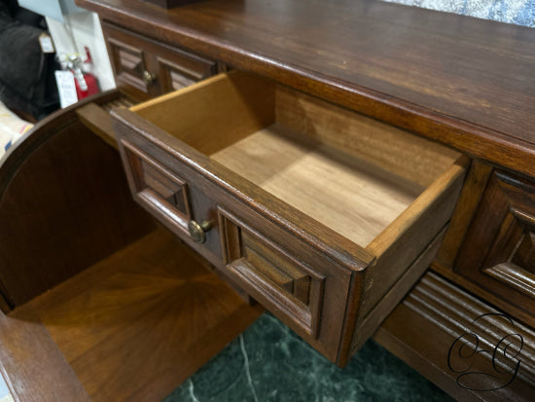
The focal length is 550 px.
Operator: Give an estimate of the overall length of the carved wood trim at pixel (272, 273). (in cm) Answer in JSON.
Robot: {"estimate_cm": 13.7}
